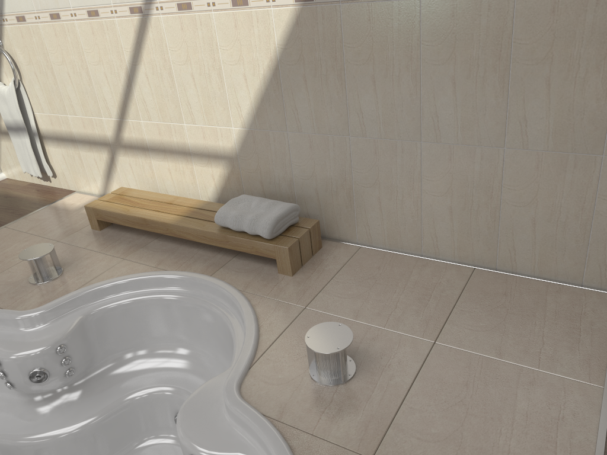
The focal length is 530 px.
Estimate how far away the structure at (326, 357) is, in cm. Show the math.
Edges: (329, 321), (329, 385)
True span ~ 20.1 cm
Apparent span = 385 - 321 = 64 px
Depth = focal length * true span / apparent span = 530 * 20.1 / 64 = 166.5 cm
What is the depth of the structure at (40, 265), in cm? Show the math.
Edges: (34, 245), (48, 281)
True span ~ 17.9 cm
Apparent span = sqrt((48 - 34)**2 + (281 - 245)**2) = 39 px
Depth = focal length * true span / apparent span = 530 * 17.9 / 39 = 243.3 cm
